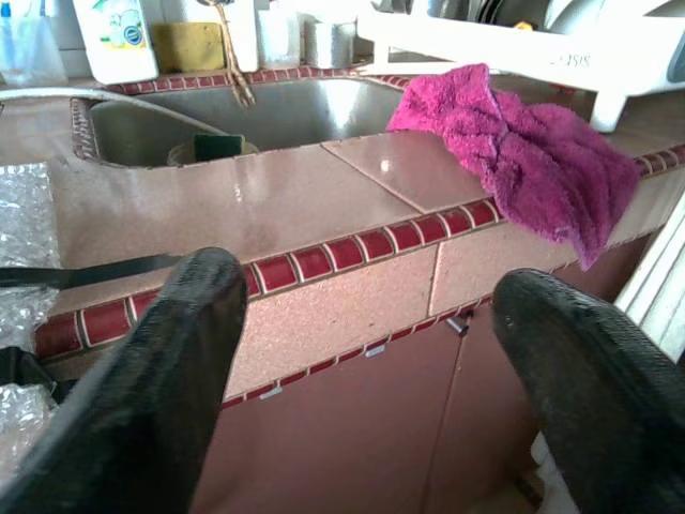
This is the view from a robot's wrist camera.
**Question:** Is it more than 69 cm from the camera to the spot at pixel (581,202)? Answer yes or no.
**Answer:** no

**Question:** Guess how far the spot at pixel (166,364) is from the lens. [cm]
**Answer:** 6.2

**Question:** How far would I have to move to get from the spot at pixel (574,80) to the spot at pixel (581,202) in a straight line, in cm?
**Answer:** 16.5

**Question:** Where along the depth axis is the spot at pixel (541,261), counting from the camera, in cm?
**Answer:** 31.6

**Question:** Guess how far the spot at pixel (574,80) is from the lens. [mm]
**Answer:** 376

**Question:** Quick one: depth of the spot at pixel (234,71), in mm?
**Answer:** 623

